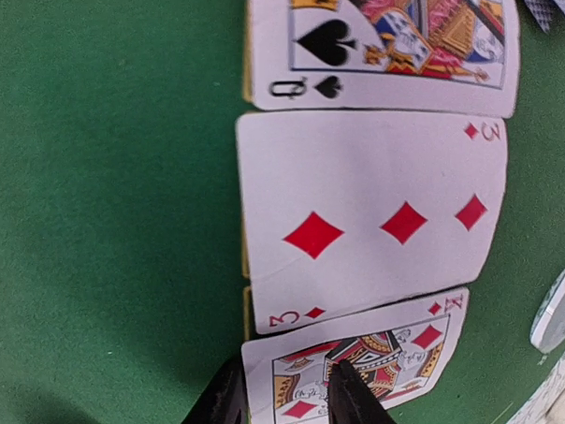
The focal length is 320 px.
Give me the range from the camera to the spot at pixel (222, 199).
(A) 5.9 in
(B) 24.1 in
(C) 2.9 in
(D) 11.9 in
Answer: (C)
Which is farther away in this picture, the spot at pixel (131, 398) or the spot at pixel (145, 121)?
(A) the spot at pixel (145, 121)
(B) the spot at pixel (131, 398)
Answer: (B)
Distance of the spot at pixel (484, 200) relative to the spot at pixel (145, 121)?
(A) 8.6 in
(B) 39.4 in
(C) 18.4 in
(D) 4.0 in
Answer: (D)
